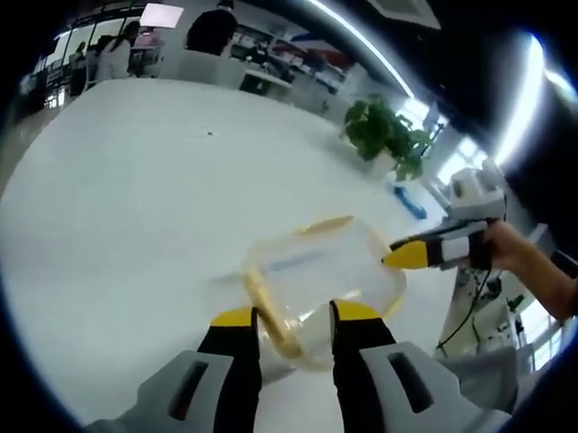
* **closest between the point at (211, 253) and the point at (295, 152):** The point at (211, 253)
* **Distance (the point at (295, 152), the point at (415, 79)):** 548.1 centimeters
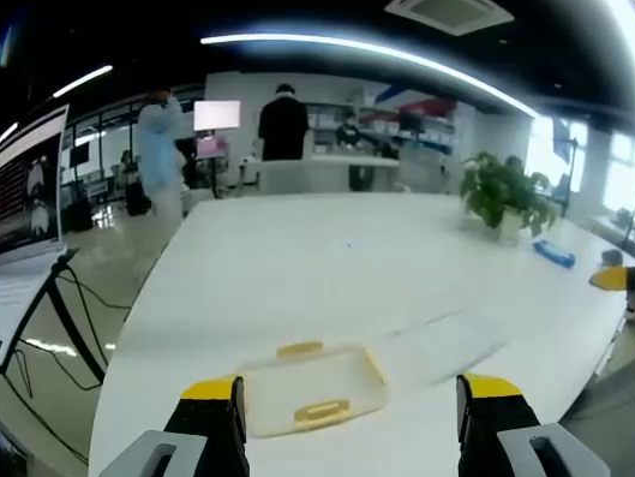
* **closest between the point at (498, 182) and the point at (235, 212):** The point at (498, 182)
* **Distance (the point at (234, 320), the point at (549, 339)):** 56.2 centimeters
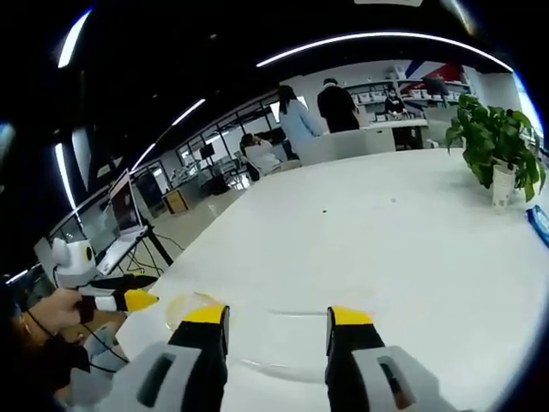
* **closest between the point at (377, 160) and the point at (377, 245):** The point at (377, 245)
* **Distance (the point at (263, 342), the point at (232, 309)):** 10.2 centimeters
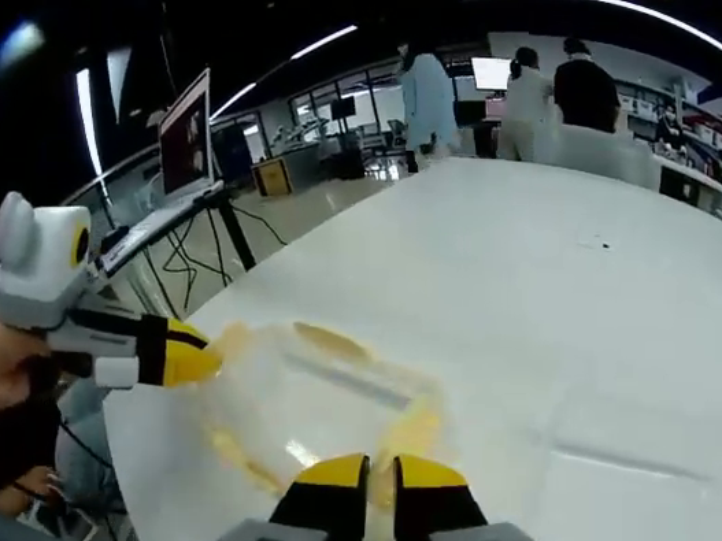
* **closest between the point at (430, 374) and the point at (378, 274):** The point at (430, 374)
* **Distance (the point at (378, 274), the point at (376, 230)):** 14.8 centimeters
